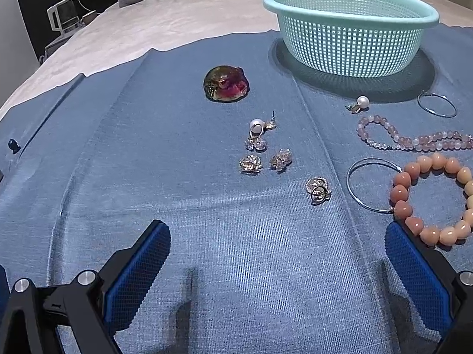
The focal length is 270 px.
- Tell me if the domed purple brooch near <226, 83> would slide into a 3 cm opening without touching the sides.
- Nope
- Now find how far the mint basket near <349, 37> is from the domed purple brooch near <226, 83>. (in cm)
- 12.1 cm
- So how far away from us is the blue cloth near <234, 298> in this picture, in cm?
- 11.9 cm
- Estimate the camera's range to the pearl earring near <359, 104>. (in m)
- 0.228 m
